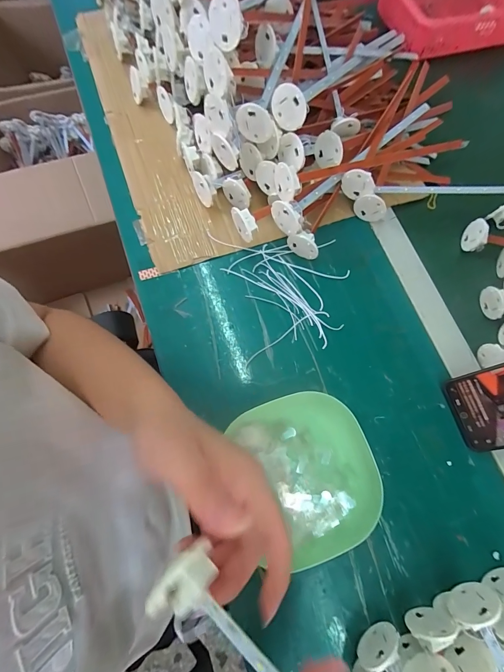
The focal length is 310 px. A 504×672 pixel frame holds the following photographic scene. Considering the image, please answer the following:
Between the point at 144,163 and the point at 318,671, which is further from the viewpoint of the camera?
the point at 144,163

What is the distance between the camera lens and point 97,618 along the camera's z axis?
0.228 metres

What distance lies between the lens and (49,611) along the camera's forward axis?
0.193 metres

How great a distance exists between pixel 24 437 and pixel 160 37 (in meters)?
0.487

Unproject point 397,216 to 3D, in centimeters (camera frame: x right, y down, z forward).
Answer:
(19.8, -15.9, 40.6)

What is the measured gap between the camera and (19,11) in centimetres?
106.7

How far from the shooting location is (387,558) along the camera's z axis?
0.902ft

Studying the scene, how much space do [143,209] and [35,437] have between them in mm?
288

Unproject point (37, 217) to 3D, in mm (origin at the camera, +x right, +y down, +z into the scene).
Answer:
(-611, -338, 958)

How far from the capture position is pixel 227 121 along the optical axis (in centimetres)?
32.9

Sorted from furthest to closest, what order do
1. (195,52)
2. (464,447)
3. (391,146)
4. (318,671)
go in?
(391,146) > (195,52) > (464,447) > (318,671)

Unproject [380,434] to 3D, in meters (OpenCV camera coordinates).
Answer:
(0.138, 0.106, 0.311)

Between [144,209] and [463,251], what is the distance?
409 mm

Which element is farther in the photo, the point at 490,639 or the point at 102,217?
the point at 102,217

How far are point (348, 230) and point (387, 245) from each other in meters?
0.053

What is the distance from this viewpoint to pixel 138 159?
42.9 cm

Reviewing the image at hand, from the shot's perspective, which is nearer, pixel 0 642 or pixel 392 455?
pixel 0 642

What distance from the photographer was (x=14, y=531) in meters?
0.188

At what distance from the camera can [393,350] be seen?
1.104 feet

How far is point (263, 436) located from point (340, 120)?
0.376 meters

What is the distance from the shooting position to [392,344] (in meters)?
0.338

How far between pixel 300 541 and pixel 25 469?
228 mm

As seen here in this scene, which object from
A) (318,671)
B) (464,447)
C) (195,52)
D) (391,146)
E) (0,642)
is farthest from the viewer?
(391,146)
